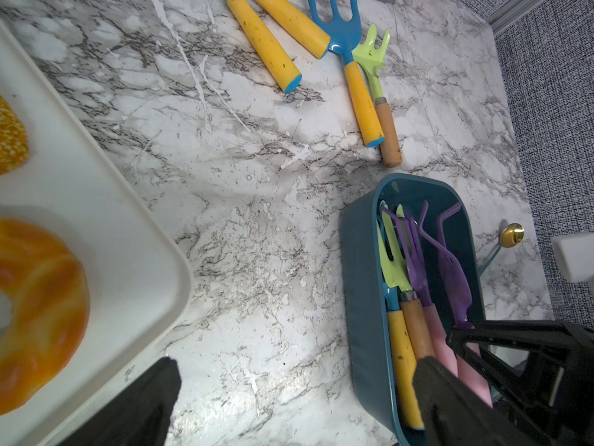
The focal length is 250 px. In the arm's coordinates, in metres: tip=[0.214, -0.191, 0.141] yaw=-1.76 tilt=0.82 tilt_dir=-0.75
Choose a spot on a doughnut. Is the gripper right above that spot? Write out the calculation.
Doughnut: pixel (3, 254)
Spot straight below the gripper: (214, 321)
Gap right in the picture ≈ -0.122 m
Gap up in the picture ≈ 0.045 m
Picture right, in the arm's axes = (cos(yaw), sin(yaw)) = (cos(-1.76), sin(-1.76)) = (-0.188, -0.982)
Picture up, in the arm's axes = (-sin(yaw), cos(yaw)) = (0.982, -0.188)
Move = gap right × picture right + gap up × picture up = -0.122 × (-0.188, -0.982) + 0.045 × (0.982, -0.188) = (0.067, 0.111) m
New position = tip + move = (0.214, -0.191) + (0.067, 0.111) = (0.281, -0.080) m
Distance to move = √(0.067² + 0.111²) = 0.130 m
Lined up (within 0.02 m)? 0.130 ≥ 0.02, so no
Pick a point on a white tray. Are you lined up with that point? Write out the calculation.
White tray: pixel (68, 191)
Spot straight below the gripper: (214, 321)
Gap right in the picture ≈ -0.104 m
Gap up in the picture ≈ 0.088 m
Picture right, in the arm's axes = (cos(yaw), sin(yaw)) = (cos(-1.76), sin(-1.76)) = (-0.188, -0.982)
Picture up, in the arm's axes = (-sin(yaw), cos(yaw)) = (0.982, -0.188)
Move = gap right × picture right + gap up × picture up = -0.104 × (-0.188, -0.982) + 0.088 × (0.982, -0.188) = (0.106, 0.086) m
New position = tip + move = (0.214, -0.191) + (0.106, 0.086) = (0.320, -0.105) m
Distance to move = √(0.106² + 0.086²) = 0.136 m
Lined up (within 0.02 m)? 0.136 ≥ 0.02, so no
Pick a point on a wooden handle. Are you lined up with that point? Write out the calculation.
Wooden handle: pixel (389, 147)
Spot straight below the gripper: (214, 321)
Gap right in the picture ≈ 0.205 m
Gap up in the picture ≈ 0.187 m
Picture right, in the arm's axes = (cos(yaw), sin(yaw)) = (cos(-1.76), sin(-1.76)) = (-0.188, -0.982)
Picture up, in the arm's axes = (-sin(yaw), cos(yaw)) = (0.982, -0.188)
Move = gap right × picture right + gap up × picture up = 0.205 × (-0.188, -0.982) + 0.187 × (0.982, -0.188) = (0.145, -0.236) m
New position = tip + move = (0.214, -0.191) + (0.145, -0.236) = (0.359, -0.427) m
Distance to move = √(0.145² + (-0.236)²) = 0.277 m
Lined up (within 0.02 m)? 0.277 ≥ 0.02, so no
